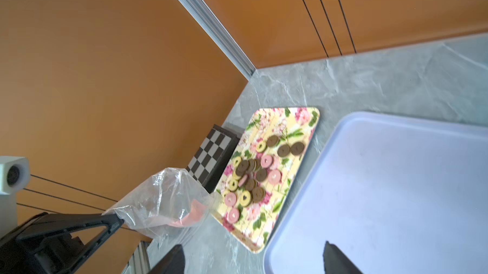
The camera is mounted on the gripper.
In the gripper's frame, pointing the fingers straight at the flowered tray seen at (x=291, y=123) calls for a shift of 8.5 cm to the right and 5.2 cm down.
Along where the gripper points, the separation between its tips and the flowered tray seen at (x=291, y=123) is 35.5 cm.
